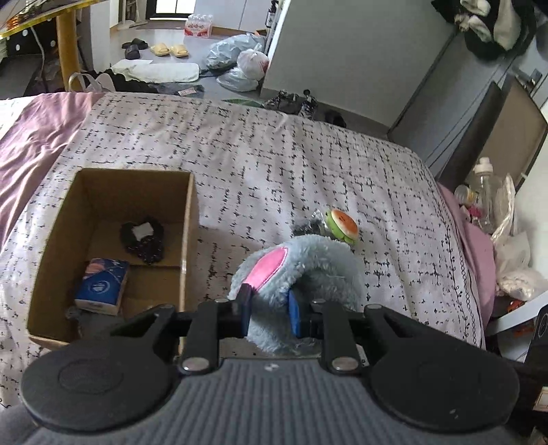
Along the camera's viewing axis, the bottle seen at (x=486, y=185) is 54 cm out.
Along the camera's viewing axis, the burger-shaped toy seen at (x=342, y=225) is 37 cm out.
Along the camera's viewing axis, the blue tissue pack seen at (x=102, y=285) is 22 cm out.
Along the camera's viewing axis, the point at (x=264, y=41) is 129 cm out.
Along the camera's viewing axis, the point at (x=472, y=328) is 34 cm out.
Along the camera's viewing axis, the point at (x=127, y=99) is 45 cm out.
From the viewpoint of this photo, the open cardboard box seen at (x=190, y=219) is 25 cm away.
